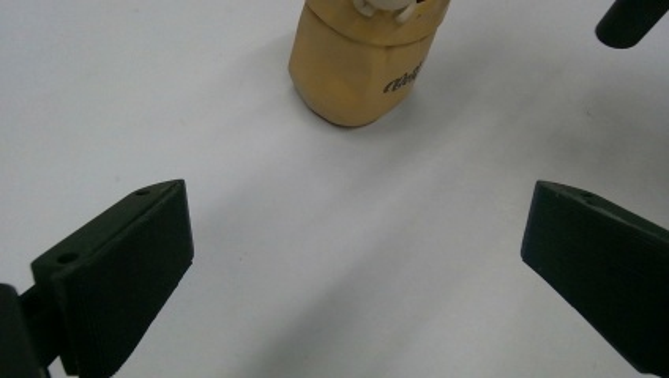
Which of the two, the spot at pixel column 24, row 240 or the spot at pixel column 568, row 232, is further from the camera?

the spot at pixel column 24, row 240

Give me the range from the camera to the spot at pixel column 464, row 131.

222 mm

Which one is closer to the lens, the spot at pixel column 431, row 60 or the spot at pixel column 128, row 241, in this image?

the spot at pixel column 128, row 241

